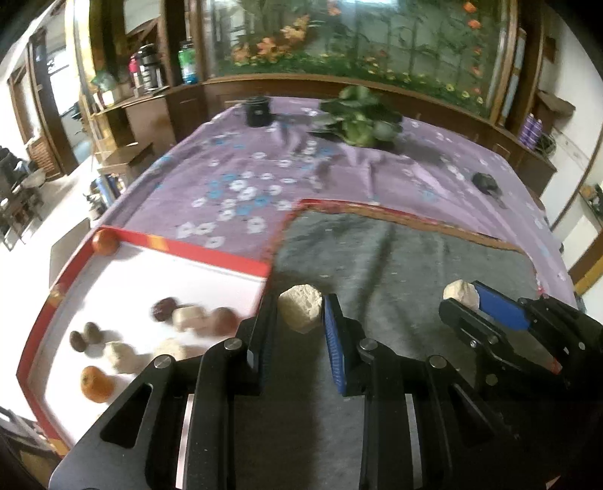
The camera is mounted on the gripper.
Say how far the grey felt mat @ <395, 264> is from the red-rimmed tray @ <211, 256>. Answer in inches.
7.4 inches
Say how far point <351, 270> is from point <339, 288>. Answer in inches.
1.0 inches
Say how far point <242, 153> is from point <115, 229>. Answer in inches.
9.9 inches
Say how far point <338, 286> is from point <395, 117>. Answer in inches.
12.9 inches
Estimate the distance from the camera to the grey felt mat @ <395, 264>. Answer in inches.
The grey felt mat @ <395, 264> sits about 9.1 inches away.
Can you tell how far the red-rimmed tray @ <211, 256> is from the camera? Answer in inches.
About 8.2 inches from the camera.
